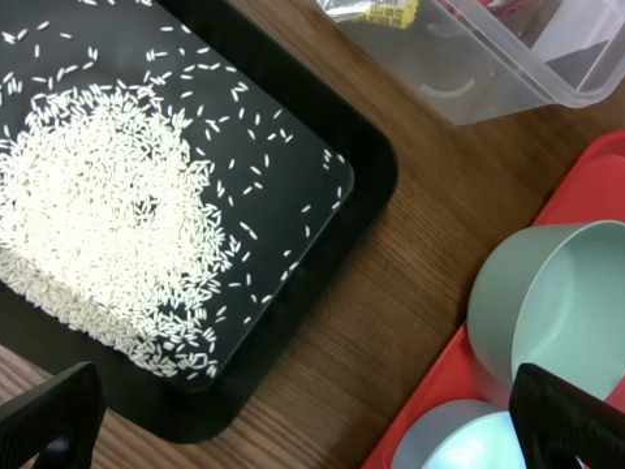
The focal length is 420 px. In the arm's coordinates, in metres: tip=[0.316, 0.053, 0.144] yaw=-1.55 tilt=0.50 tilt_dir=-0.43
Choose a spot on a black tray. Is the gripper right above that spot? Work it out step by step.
Black tray: pixel (184, 409)
Spot straight below the gripper: (247, 291)
Error right in the picture: about -0.034 m
Error up in the picture: about -0.061 m
Picture right, in the arm's axes = (cos(yaw), sin(yaw)) = (cos(-1.55), sin(-1.55)) = (0.021, -1.000)
Picture up, in the arm's axes = (-sin(yaw), cos(yaw)) = (1.000, 0.021)
Move = error right * picture right + error up * picture up = -0.034 * (0.021, -1.000) + (-0.061) * (1.000, 0.021) = (-0.062, 0.033) m
Goal = tip + move = (0.316, 0.053) + (-0.062, 0.033) = (0.254, 0.086) m
Length of the move = sqrt((-0.062)^2 + 0.033^2) = 0.070 m
Lined up (within 0.02 m)? 0.070 >= 0.02, so no
